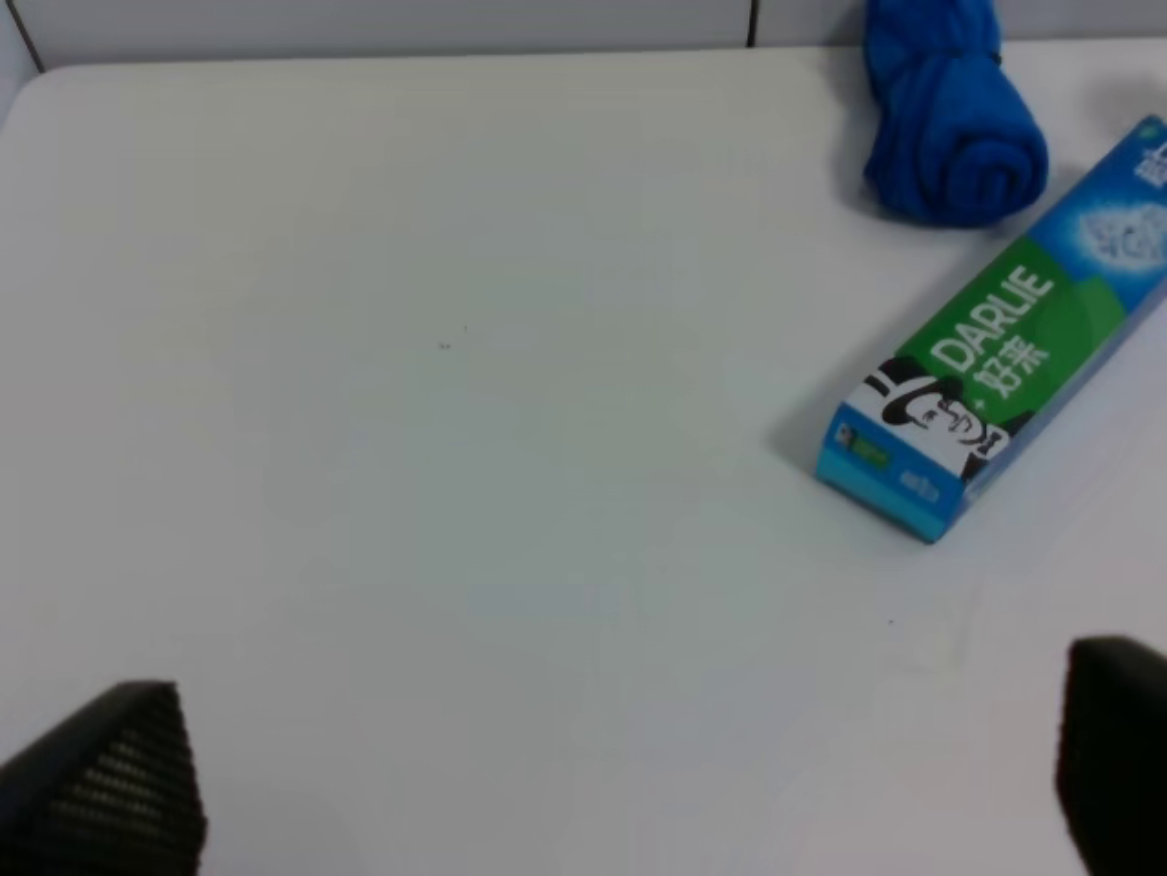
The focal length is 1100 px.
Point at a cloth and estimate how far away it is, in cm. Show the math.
Location: (954, 112)
Endpoints: (880, 114), (1030, 112)
Span in pixels = √((1030 − 880)² + (114 − 112)²) = 150 px
Physical span ≈ 6.8 cm
Distance = focal length × physical span ÷ span in pixels = 1100 × 6.8 ÷ 150 = 49.9 cm
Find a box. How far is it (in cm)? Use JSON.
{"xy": [992, 365], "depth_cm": 42.5}
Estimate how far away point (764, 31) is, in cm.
62.4
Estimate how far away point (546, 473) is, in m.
0.448
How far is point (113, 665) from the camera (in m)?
0.395
